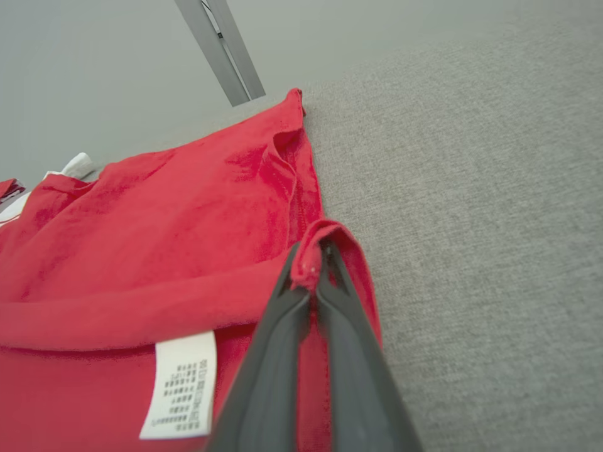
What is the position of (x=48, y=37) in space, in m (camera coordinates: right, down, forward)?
(-0.455, -0.340, 0.533)

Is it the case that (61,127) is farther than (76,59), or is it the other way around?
(61,127)

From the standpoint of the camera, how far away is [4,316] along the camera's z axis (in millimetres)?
170

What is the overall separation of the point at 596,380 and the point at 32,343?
23.1 cm

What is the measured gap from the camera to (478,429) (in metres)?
0.088

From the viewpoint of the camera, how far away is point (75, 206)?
0.767 ft

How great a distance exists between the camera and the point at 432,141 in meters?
0.172

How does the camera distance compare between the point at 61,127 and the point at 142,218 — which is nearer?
the point at 142,218

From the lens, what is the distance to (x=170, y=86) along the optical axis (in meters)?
0.603

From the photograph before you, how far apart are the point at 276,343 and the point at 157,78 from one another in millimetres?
667

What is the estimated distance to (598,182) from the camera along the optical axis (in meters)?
0.123

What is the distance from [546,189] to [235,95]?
1.970 ft

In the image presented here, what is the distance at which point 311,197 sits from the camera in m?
0.164

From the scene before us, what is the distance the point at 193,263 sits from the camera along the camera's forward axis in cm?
15.8

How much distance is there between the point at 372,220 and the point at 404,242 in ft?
0.066

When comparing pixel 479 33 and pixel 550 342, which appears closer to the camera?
pixel 550 342

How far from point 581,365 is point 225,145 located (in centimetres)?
22.0

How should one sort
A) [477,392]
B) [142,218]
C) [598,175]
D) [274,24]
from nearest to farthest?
[477,392], [598,175], [142,218], [274,24]

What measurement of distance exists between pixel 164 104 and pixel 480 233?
2.186ft

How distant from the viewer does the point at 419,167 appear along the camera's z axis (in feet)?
0.528

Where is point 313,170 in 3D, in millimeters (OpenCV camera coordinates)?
(7, -32, 182)

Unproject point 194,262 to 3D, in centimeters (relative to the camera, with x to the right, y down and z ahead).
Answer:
(-5.5, 1.9, 15.9)

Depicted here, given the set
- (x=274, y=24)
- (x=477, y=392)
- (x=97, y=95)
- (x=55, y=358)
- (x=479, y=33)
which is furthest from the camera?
(x=97, y=95)
